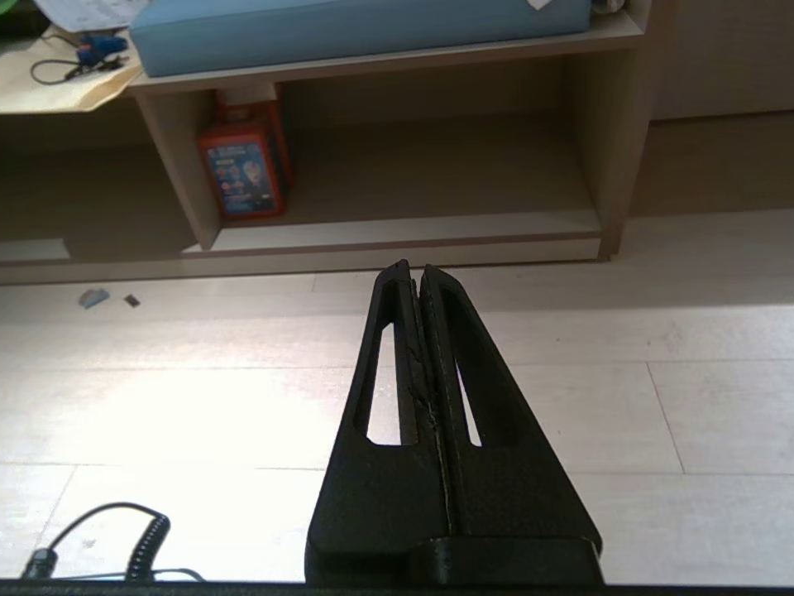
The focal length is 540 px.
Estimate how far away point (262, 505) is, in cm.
78.4
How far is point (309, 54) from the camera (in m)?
0.840
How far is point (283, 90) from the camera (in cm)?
134.7
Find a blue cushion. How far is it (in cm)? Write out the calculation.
Location: (194, 36)
Edge pixels: (132, 38), (520, 38)
Size in the image = 520 - 132 = 388 px
Actual size ≈ 60.2 cm
Depth = focal length · actual size / size in the image = 540 · 60.2 / 388 = 83.8 cm
